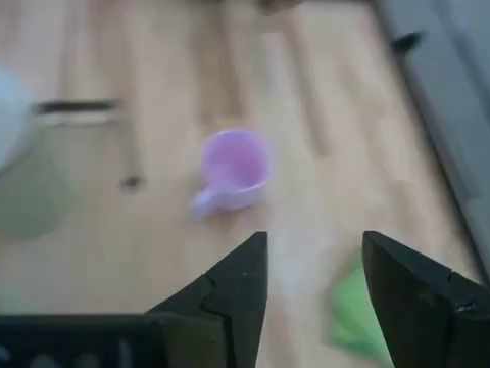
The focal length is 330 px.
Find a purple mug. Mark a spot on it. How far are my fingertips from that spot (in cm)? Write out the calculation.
Where the fingertips would meet: at (315, 242), depth ~ 10.9 cm
Purple mug: at (236, 157), depth ~ 46.2 cm
Forward = object depth - fingertip depth = 46.2 - 10.9 = 35.3 cm
Right of the fingertips ~ -7.6 cm
Down from the fingertips ~ -5.7 cm
Total distance = sqrt(forward**2 + right**2 + down**2) = sqrt(35.3**2 + (-7.6)**2 + (-5.7)**2) = 36.6 cm
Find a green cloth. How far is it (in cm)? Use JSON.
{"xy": [356, 333], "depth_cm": 42.2}
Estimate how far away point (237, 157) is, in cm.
46.1
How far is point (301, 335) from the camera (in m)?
0.434
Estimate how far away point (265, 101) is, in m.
0.570
